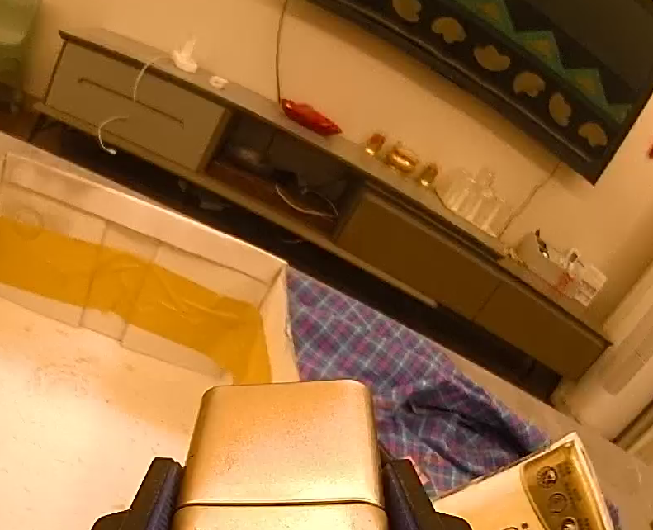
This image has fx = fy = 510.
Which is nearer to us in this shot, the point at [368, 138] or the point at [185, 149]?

point at [185, 149]

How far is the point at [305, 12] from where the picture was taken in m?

1.67

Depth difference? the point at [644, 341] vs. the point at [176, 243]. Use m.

1.42

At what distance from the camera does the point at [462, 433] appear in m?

0.52

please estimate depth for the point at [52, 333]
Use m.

0.35

